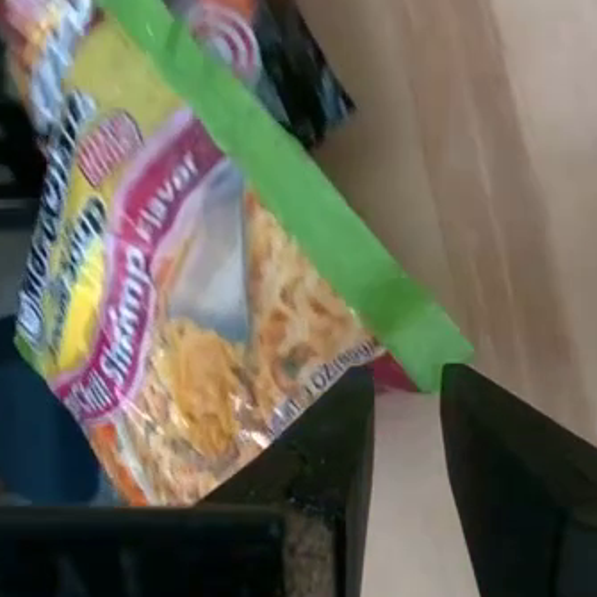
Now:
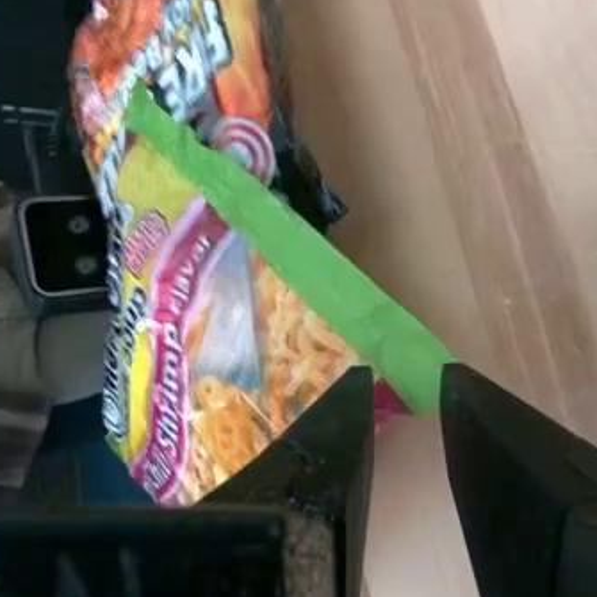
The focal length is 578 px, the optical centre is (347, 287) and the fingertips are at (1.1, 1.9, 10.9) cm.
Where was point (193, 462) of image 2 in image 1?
[143, 395]
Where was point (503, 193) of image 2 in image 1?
[477, 123]
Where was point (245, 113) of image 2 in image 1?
out of view
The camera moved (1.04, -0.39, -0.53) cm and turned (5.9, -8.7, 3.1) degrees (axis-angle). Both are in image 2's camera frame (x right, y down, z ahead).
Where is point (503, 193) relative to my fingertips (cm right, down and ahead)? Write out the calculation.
Match in image 1: (477, 123)
Lens distortion: small
Without the rotation = (477, 123) rotated by (-5.9, 8.7, -3.1) degrees = (561, 171)
Shift in x = 561 - 503 = 58 px
Pixels from centre = 561 - 347 = 214 px
Depth = (focal length * move right - pixels from centre * move ahead) / shift = (578 * 1.04 - 214 * (-0.53)) / 58 = (601.12 - (-113.42)) / 58 = 714.54 / 58 = 12.3 cm
Right of the camera = (x - centre x) * depth / focal length = (503 - 347) * 12.3 / 578 = 3.3 cm
Down from the camera = (y - centre y) * depth / focal length = (193 - 287) * 12.3 / 578 = -2.0 cm
From the fingertips = (right, down, depth) - fingertips = (3.3, -2.0, 12.3) - (1.1, 1.9, 10.9) = (2.2, -3.9, 1.4) cm
Would closing now pinch that exact spot? no
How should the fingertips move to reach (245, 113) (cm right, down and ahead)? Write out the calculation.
Match in image 1: out of view, so can't triangulate
Depth ≈ 13.1 cm
Right of the camera = (x - centre x) * depth / focal length = (245 - 347) * 13.1 / 578 = -2.3 cm
Down from the camera = (y - centre y) * depth / focal length = (113 - 287) * 13.1 / 578 = -3.9 cm
From the fingertips = (right, down, depth) - fingertips = (-2.3, -3.9, 13.1) - (1.1, 1.9, 10.9) = (-3.4, -5.8, 2.2) cm
Would closing now pinch that exact spot? no
